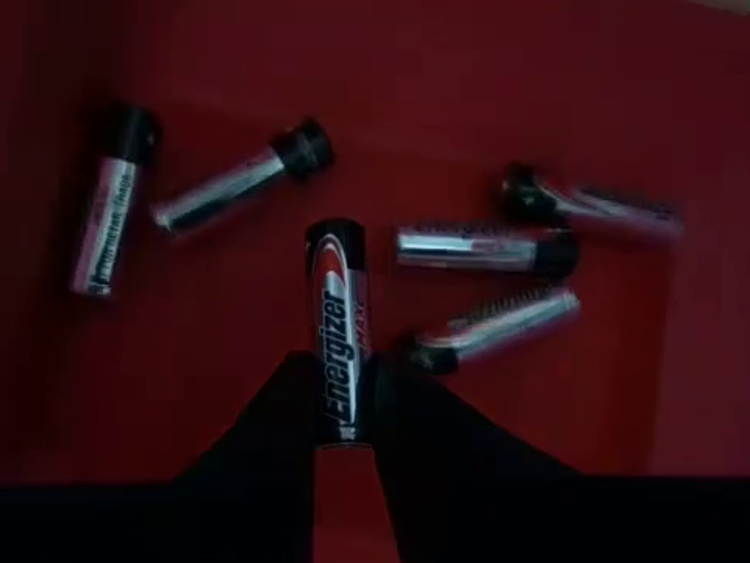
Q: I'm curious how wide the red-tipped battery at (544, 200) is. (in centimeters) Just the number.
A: 1.2
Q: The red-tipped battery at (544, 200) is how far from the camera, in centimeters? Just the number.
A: 13.5
